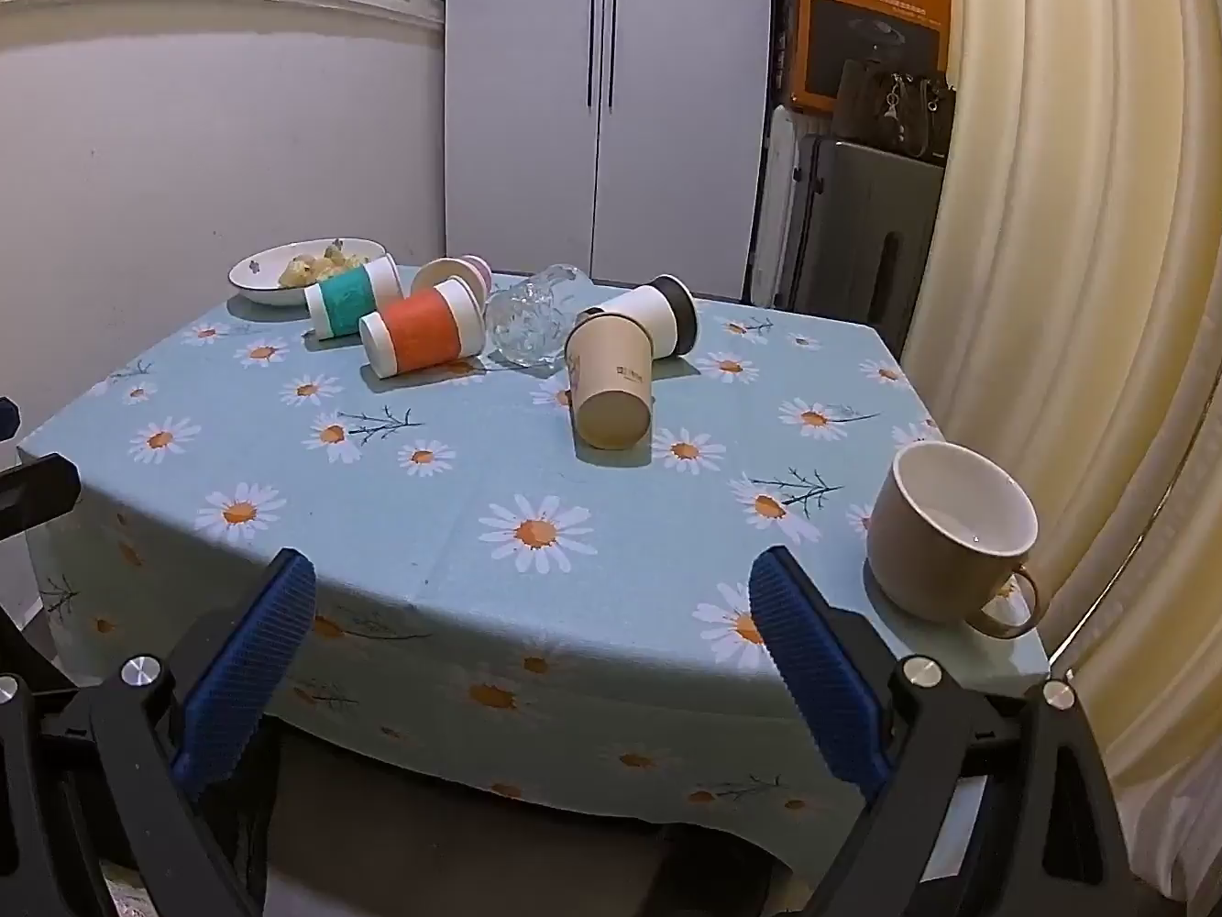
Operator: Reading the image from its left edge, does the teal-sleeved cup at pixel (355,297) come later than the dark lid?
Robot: no
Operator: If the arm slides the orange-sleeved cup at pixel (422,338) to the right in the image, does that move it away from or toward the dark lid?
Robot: toward
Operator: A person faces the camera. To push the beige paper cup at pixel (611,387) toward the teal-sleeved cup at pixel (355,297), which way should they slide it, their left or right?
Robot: right
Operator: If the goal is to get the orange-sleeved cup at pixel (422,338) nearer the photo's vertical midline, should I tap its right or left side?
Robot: left
